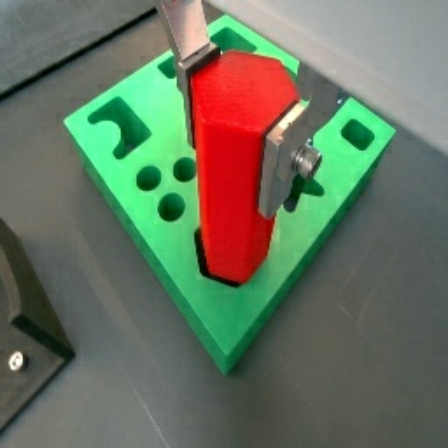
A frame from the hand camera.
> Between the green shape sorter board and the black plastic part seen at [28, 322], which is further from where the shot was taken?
The green shape sorter board
